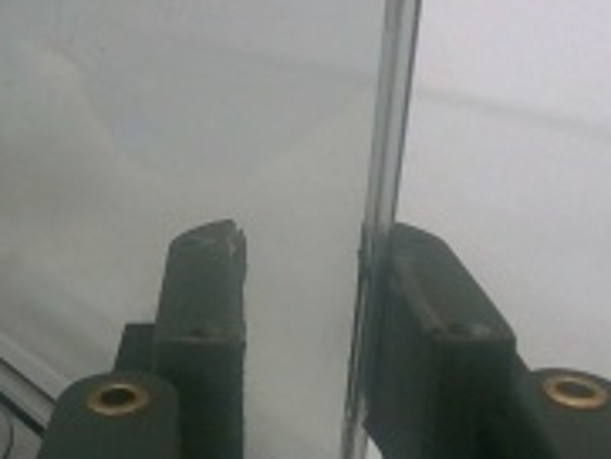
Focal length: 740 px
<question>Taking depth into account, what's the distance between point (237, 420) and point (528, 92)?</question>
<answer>approximately 20.3 cm</answer>
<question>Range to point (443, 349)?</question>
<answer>approximately 7.4 cm</answer>
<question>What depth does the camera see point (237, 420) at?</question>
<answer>approximately 7.5 cm</answer>
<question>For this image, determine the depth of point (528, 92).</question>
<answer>approximately 25.0 cm</answer>
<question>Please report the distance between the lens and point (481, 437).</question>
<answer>approximately 7.6 cm</answer>
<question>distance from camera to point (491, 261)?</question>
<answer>approximately 20.6 cm</answer>
